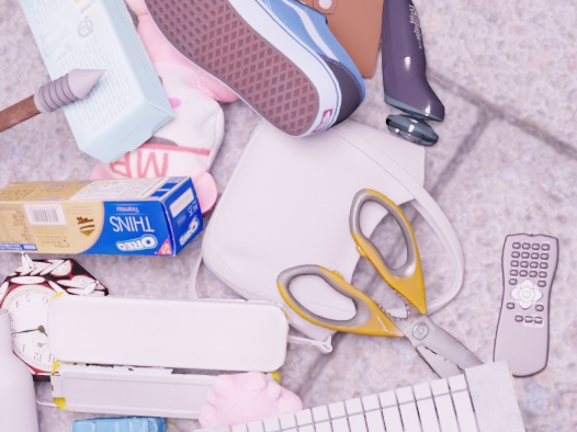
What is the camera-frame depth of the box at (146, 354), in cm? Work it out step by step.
Edge pixels: (49, 350), (286, 357)
True span across the view ≈ 20.9 cm
Apparent span = √((286 - 49)² + (357 - 350)²) = 237 px
Focal length ≈ 1010 px
Distance from the camera = focal length × true span / apparent span = 1010 × 20.9 / 237 = 89.1 cm
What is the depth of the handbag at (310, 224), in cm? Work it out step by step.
Edge pixels: (199, 256), (463, 256)
True span across the view ≈ 23.4 cm
Apparent span = 463 - 199 = 264 px
Distance from the camera = focal length × true span / apparent span = 1010 × 23.4 / 264 = 89.5 cm
